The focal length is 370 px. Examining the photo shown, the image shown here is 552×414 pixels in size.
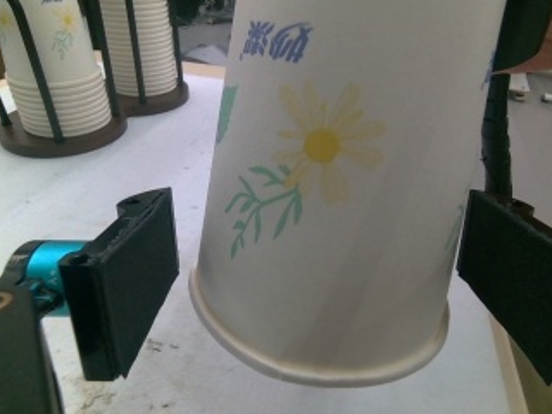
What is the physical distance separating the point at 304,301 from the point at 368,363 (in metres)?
0.022

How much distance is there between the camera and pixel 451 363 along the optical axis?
178 mm

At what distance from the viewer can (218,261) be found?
90mm

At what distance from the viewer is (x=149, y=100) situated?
15.58 inches

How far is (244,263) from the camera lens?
84 mm

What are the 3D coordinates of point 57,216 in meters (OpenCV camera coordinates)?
(-0.148, 0.006, 0.255)

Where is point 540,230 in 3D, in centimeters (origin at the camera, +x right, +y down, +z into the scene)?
(5.3, 0.5, 7.3)

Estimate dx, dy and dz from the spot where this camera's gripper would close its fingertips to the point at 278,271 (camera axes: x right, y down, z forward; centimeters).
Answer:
(-1.2, 0.9, -2.7)

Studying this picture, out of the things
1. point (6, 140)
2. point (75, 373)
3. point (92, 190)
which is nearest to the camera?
point (75, 373)

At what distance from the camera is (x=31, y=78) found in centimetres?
28.9

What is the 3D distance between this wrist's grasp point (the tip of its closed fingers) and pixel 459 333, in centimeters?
13.0

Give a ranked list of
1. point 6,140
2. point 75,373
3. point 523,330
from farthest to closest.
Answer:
1. point 6,140
2. point 75,373
3. point 523,330

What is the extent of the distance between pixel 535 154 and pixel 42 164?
199.6 centimetres

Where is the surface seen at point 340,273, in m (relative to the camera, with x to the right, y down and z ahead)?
(0.014, 0.014, 0.079)

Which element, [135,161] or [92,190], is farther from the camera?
[135,161]

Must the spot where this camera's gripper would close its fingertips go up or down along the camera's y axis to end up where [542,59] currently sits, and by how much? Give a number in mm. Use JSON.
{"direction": "up", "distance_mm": 85}

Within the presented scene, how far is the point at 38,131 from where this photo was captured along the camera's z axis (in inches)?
12.43

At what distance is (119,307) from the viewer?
73 mm

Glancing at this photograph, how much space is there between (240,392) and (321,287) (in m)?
0.101

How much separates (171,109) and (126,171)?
0.132m

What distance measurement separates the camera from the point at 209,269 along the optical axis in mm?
94

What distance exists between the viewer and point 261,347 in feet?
0.280

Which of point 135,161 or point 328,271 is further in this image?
point 135,161

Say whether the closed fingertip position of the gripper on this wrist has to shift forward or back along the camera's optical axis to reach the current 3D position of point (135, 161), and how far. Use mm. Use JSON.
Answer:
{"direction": "forward", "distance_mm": 207}

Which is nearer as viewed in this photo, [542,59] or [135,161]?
[542,59]

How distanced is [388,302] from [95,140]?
31.6 cm

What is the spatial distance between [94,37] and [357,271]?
13.46 inches
